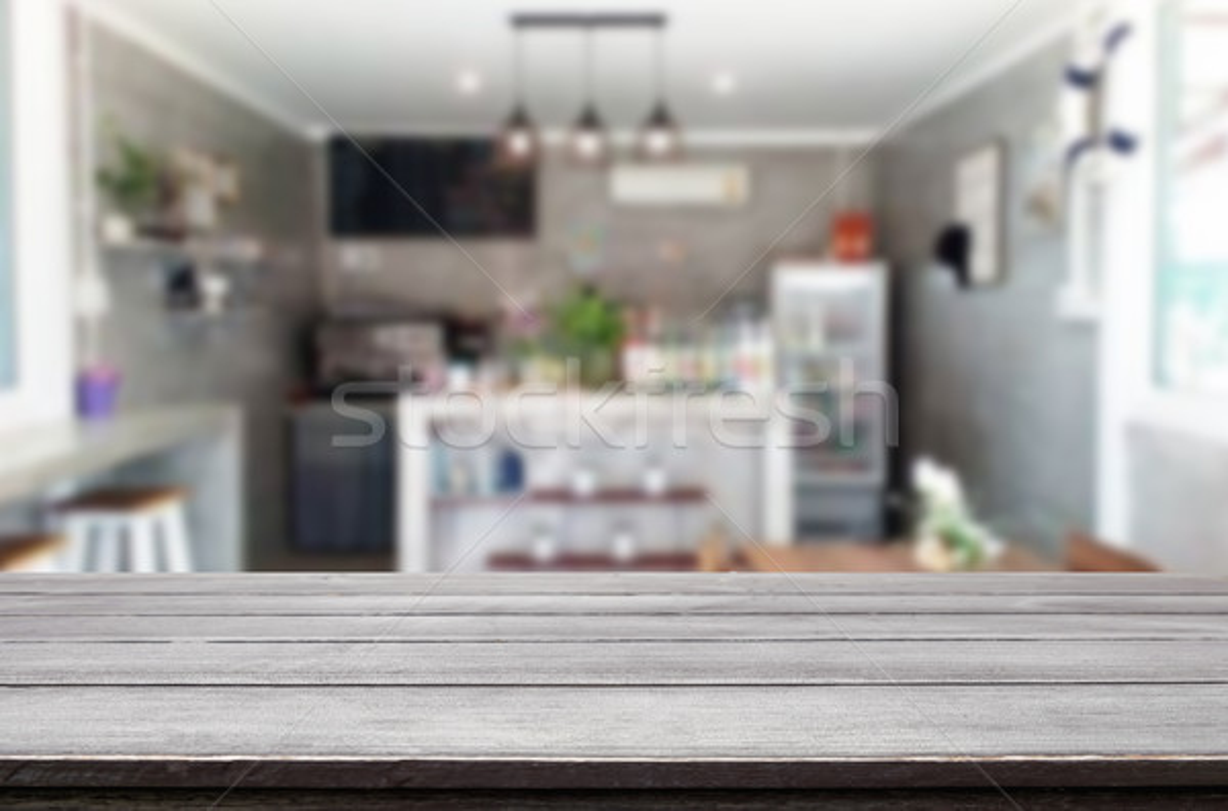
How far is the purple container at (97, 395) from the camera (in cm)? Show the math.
Edges: (97, 366), (97, 418)
Physical size ~ 13.9 cm
Size in the image = 418 - 366 = 52 px
Focal length ~ 1180 px
Depth = focal length * physical size / size in the image = 1180 * 13.9 / 52 = 315.4 cm
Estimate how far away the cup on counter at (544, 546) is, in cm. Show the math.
Edges: (544, 524), (544, 563)
Physical size ~ 12.3 cm
Size in the image = 563 - 524 = 39 px
Depth = focal length * physical size / size in the image = 1180 * 12.3 / 39 = 372.2 cm
